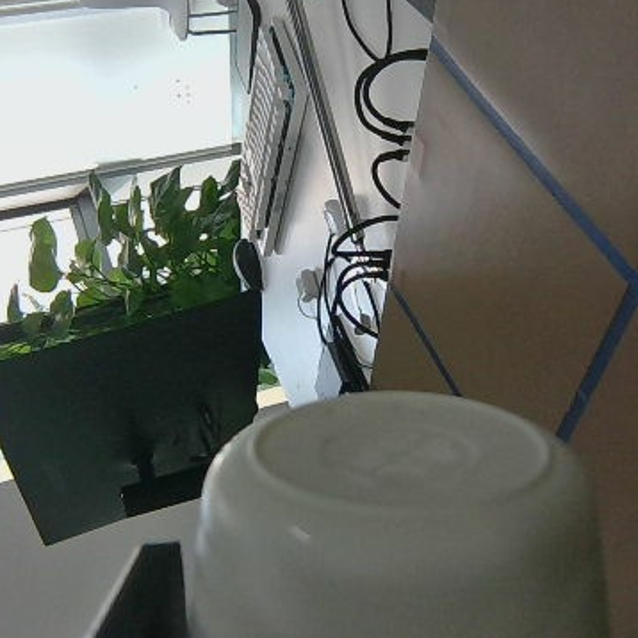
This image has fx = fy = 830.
Question: narrower than 40 cm, the monitor at pixel (113, 442)? Return a boolean.
Answer: true

Question: From the camera, how far is the monitor at pixel (113, 442)? A rough figure will do.
Answer: 103 cm

